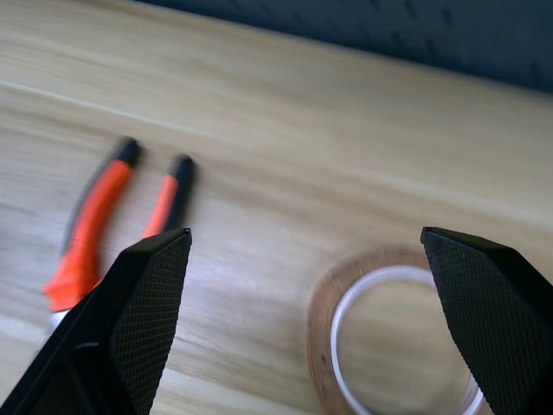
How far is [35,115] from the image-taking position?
0.238 metres

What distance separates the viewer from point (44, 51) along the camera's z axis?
262mm

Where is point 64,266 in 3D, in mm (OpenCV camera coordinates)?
(-114, 31, 182)

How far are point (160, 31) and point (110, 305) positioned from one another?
27.9 cm

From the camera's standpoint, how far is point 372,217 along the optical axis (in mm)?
221

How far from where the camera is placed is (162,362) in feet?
0.253

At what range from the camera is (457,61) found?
0.277 metres

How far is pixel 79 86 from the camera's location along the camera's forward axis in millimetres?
251

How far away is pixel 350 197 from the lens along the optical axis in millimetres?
226

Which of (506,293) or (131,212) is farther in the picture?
(131,212)

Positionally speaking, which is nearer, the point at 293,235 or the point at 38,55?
the point at 293,235

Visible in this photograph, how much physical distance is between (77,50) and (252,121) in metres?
0.153

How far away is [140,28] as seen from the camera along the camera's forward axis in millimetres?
280

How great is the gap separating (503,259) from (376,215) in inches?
5.88

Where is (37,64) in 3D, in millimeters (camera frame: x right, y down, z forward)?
(-182, -109, 257)

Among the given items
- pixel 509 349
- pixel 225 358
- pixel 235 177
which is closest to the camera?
pixel 509 349

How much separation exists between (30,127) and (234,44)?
0.163m

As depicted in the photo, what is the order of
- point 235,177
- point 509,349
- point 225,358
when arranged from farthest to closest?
point 235,177, point 225,358, point 509,349

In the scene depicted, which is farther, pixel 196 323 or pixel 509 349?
pixel 196 323

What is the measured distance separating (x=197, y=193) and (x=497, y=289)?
179 millimetres

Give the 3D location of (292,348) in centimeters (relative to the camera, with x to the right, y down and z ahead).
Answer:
(0.8, 7.7, 18.8)

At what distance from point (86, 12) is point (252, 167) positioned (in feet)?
0.675

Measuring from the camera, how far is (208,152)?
0.233 meters
